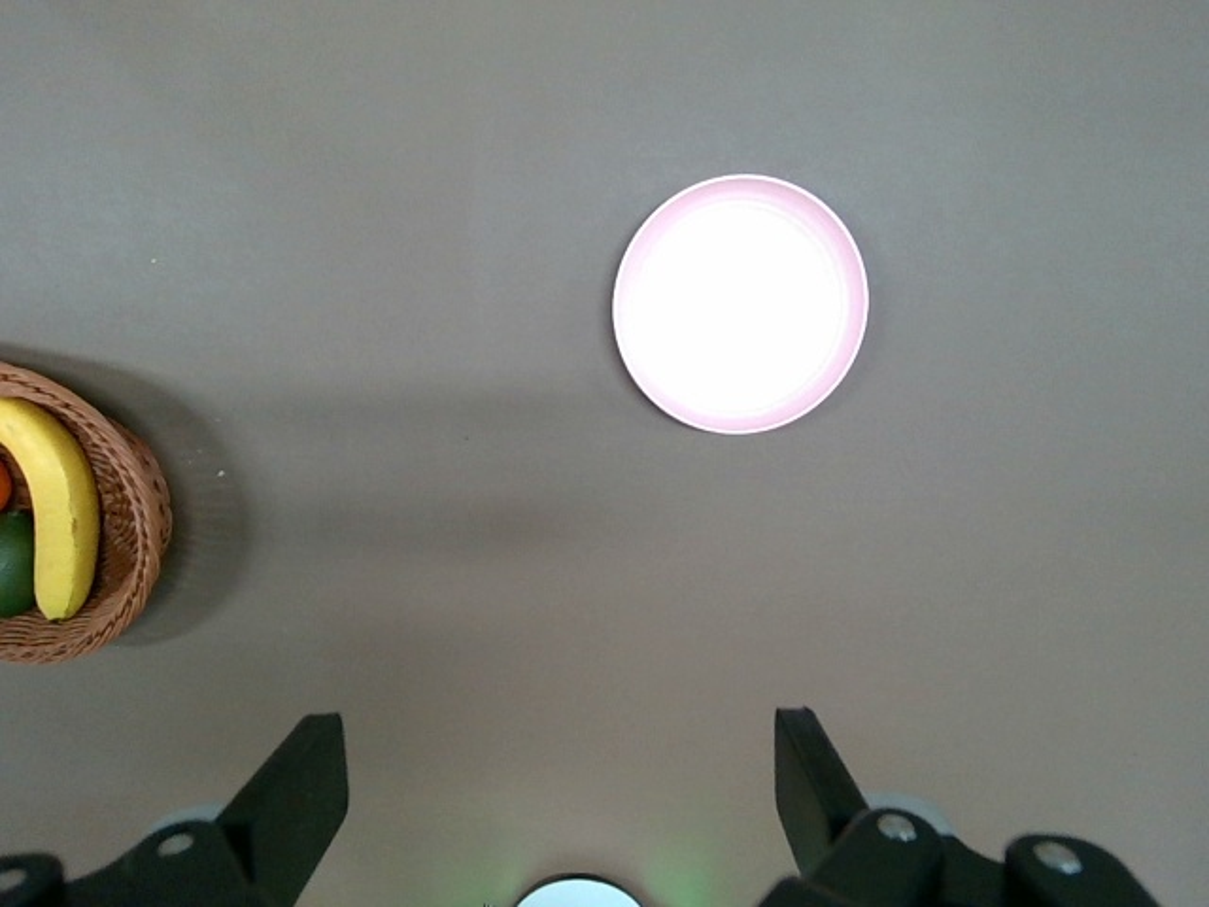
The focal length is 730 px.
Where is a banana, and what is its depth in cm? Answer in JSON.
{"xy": [57, 471], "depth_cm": 57.0}
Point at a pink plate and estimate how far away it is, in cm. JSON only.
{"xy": [741, 293], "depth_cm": 57.8}
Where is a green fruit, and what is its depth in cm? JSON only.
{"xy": [14, 524], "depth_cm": 58.6}
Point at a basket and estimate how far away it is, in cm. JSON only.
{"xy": [136, 514], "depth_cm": 55.9}
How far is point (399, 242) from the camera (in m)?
0.580
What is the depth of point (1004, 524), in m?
0.624
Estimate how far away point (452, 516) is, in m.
0.627
